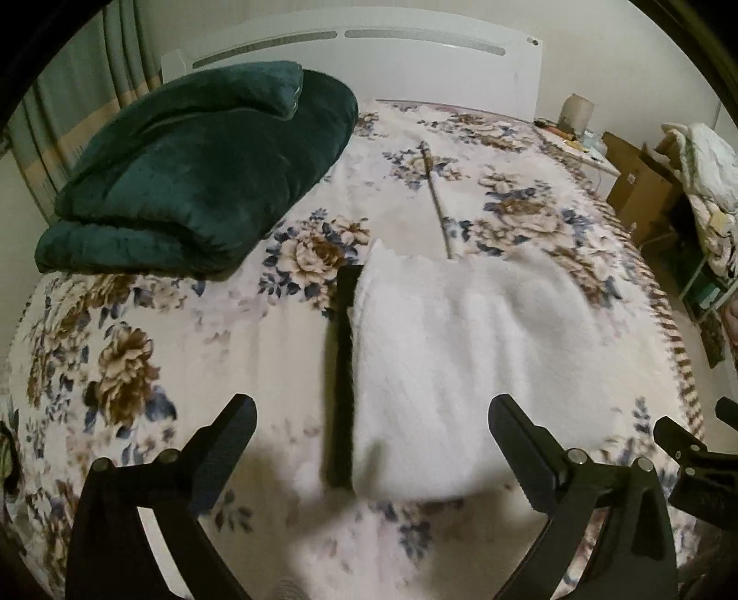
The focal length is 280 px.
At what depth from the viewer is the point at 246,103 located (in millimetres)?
413

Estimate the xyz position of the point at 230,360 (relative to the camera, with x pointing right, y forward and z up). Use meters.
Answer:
(-0.155, 0.280, -0.052)

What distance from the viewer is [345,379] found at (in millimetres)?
276

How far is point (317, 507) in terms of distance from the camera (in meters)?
0.206

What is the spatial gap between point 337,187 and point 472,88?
879mm

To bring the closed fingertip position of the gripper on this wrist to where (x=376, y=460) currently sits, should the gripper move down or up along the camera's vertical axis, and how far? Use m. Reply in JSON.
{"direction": "down", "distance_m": 0.075}

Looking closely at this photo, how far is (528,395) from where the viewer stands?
19.5 centimetres

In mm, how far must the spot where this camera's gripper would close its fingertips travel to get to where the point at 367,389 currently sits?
82

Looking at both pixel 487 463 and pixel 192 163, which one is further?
pixel 192 163

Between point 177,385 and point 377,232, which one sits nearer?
point 177,385

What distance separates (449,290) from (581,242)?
0.372m

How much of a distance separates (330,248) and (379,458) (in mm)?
277

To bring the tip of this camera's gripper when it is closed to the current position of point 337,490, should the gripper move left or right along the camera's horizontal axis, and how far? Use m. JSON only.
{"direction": "left", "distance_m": 0.031}

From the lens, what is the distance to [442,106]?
83.2 cm

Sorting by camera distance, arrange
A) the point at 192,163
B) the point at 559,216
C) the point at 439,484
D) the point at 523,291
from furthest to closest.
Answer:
the point at 559,216, the point at 192,163, the point at 523,291, the point at 439,484

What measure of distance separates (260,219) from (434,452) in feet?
1.121

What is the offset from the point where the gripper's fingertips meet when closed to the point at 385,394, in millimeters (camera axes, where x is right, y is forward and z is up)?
(11, 77, -27)

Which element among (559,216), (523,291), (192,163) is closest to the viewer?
(523,291)

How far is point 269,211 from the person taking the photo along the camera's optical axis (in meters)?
0.361

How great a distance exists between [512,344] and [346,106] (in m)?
0.707

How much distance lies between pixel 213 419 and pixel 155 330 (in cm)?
15.7

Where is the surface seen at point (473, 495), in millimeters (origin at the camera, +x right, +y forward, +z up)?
(94, 210, -169)

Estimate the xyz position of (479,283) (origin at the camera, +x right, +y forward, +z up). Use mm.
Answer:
(100, 250, 28)

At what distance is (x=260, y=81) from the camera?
41.6 centimetres

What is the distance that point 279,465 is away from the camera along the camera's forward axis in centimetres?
22.5

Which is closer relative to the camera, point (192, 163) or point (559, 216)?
point (192, 163)

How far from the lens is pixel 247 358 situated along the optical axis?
0.925ft
